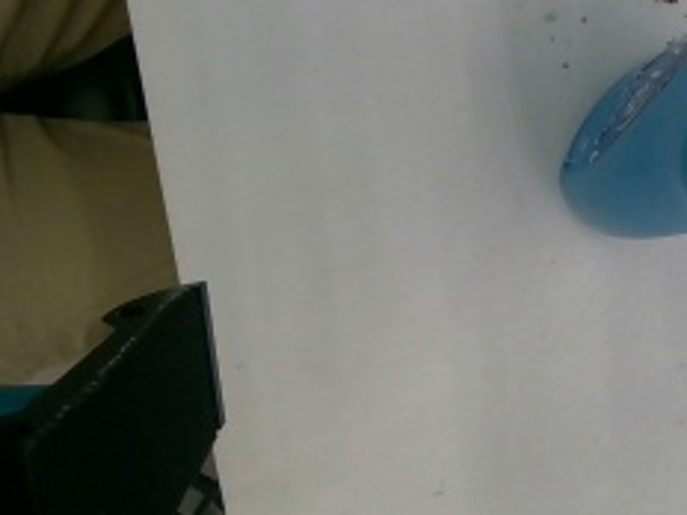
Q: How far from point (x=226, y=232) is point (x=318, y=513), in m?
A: about 0.136m
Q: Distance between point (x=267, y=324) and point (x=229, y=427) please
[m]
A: about 0.051m
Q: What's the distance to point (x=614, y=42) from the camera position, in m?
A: about 0.273m
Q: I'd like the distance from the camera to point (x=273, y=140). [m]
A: about 0.296m
